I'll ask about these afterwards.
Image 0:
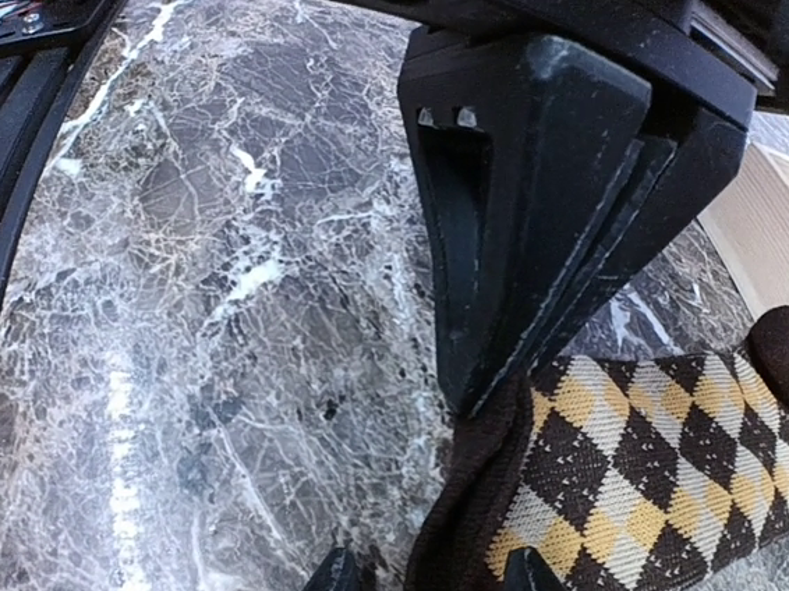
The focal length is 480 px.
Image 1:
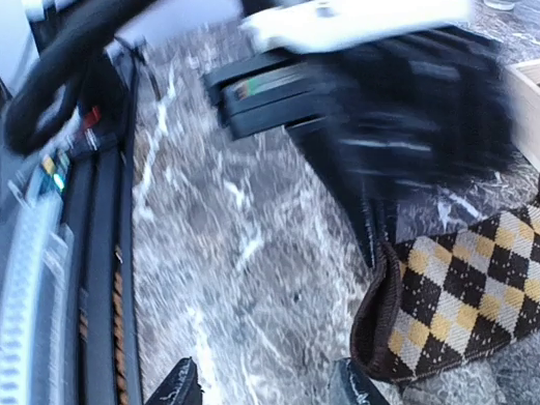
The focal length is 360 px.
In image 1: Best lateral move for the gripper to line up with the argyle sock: right.
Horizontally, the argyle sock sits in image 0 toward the right.
